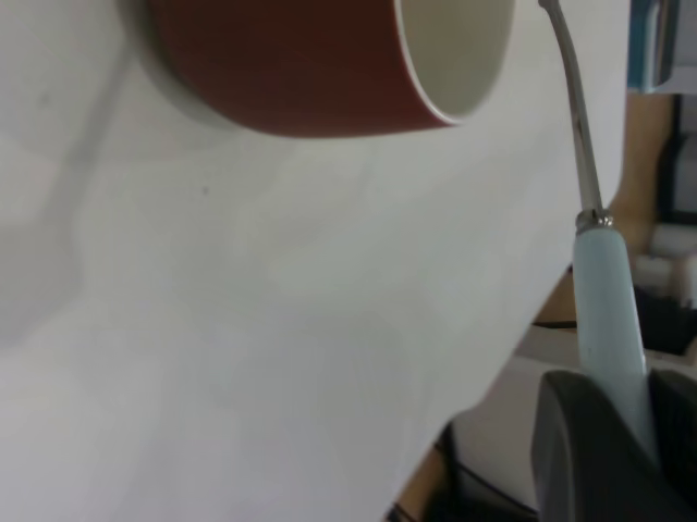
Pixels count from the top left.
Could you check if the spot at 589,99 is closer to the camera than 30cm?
No.
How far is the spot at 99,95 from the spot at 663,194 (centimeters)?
497.7cm.
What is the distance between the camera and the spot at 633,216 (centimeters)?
419.5cm.
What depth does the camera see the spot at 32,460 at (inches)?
7.8in.
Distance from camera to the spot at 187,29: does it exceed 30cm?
No.
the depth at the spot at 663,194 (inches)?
182.6in.
